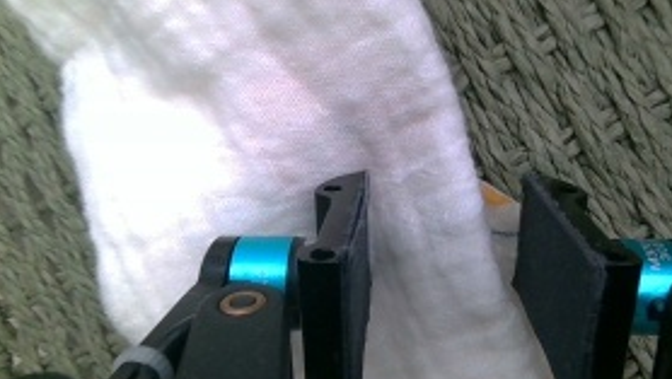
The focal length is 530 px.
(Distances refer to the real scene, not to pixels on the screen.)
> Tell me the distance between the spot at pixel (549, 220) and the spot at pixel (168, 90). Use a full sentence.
Taking depth into account, the spot at pixel (549, 220) and the spot at pixel (168, 90) are 8.2cm apart.
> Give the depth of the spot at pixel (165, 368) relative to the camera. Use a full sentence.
In camera coordinates, the spot at pixel (165, 368) has a depth of 6.7cm.
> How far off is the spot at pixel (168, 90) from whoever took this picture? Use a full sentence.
Measured from the camera, the spot at pixel (168, 90) is 11.5cm away.
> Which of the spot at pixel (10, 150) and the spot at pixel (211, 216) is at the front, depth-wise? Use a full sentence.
Between the spot at pixel (10, 150) and the spot at pixel (211, 216), the one that comes first in depth is the spot at pixel (211, 216).
